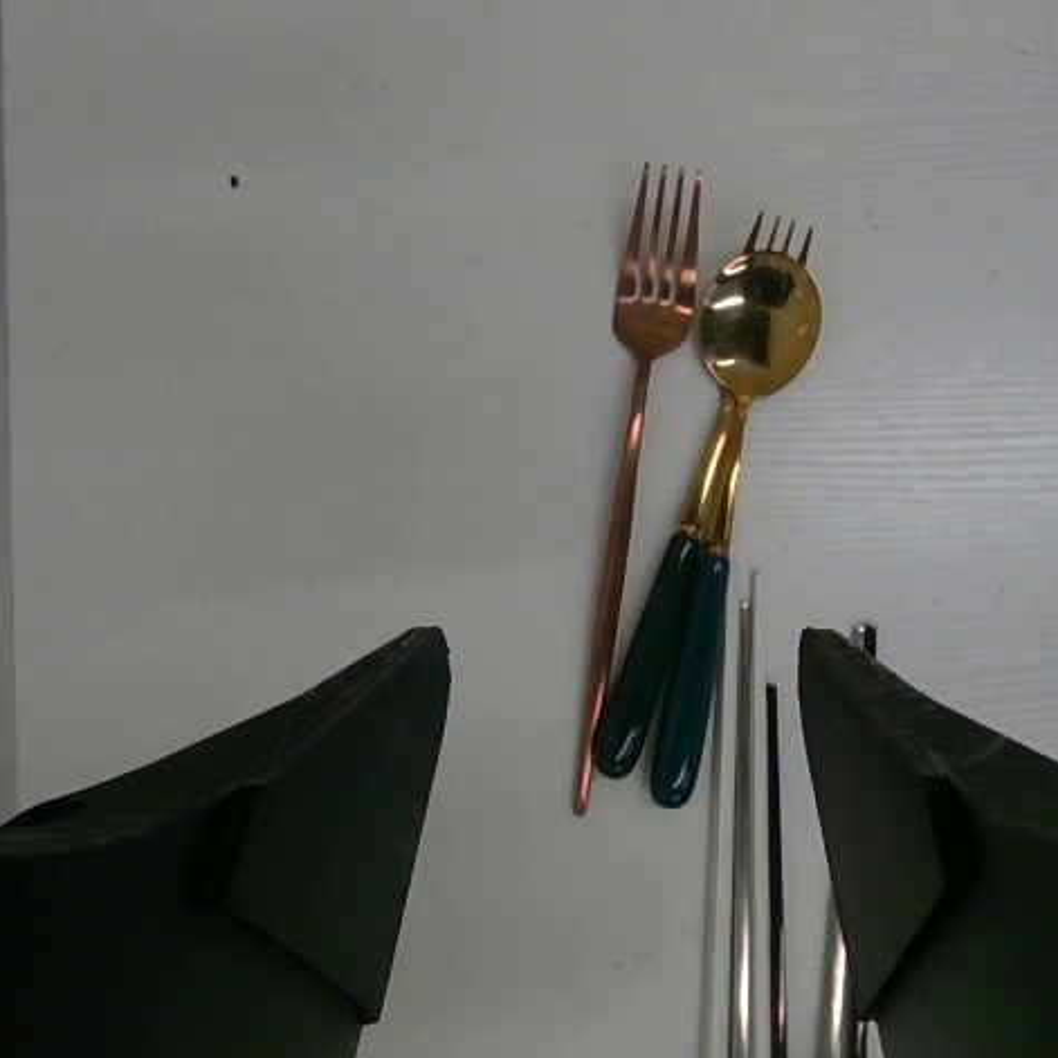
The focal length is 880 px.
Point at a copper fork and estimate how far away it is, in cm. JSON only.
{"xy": [652, 293], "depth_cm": 29.9}
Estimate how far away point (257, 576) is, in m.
0.297
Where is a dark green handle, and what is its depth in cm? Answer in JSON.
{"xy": [632, 701], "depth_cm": 28.6}
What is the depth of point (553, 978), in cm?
28.9
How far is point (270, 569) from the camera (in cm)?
29.7
